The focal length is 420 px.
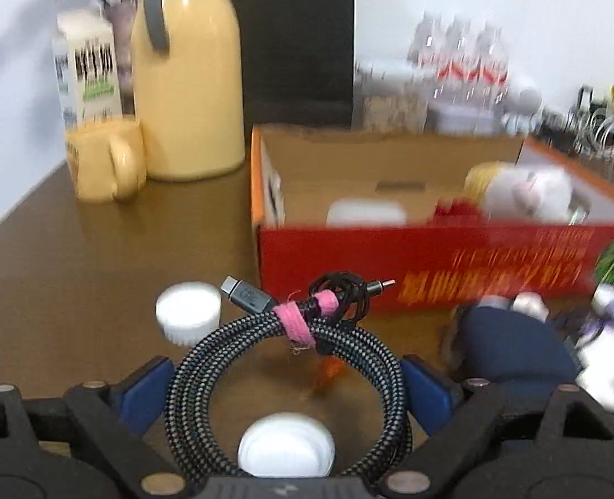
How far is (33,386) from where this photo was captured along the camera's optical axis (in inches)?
8.06

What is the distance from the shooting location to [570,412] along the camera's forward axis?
0.080 m

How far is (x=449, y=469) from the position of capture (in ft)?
0.208

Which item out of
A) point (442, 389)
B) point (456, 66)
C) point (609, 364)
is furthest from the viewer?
point (456, 66)

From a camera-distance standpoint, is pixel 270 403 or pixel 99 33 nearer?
pixel 270 403

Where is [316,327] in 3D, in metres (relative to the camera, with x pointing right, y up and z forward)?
(0.004, -0.031, 0.165)

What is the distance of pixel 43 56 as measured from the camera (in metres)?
0.598

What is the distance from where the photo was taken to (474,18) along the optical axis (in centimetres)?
66.3

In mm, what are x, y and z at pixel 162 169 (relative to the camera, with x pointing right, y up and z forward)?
(-177, 99, 488)

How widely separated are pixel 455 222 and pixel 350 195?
0.218 metres

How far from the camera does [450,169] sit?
0.467m

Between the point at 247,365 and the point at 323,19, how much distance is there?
1.689 ft

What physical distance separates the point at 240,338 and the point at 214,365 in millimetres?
16

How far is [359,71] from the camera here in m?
0.591

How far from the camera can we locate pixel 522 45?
694 mm

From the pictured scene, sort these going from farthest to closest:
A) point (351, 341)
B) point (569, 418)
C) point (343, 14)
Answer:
1. point (343, 14)
2. point (351, 341)
3. point (569, 418)

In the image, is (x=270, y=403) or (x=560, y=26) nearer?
(x=270, y=403)

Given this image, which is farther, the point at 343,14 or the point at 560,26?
the point at 560,26

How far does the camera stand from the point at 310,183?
0.458m

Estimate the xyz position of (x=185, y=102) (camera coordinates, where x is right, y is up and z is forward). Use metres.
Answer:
(-0.140, 0.172, 0.451)

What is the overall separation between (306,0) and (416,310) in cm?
48.5

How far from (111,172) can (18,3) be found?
0.500 metres

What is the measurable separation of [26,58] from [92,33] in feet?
0.887
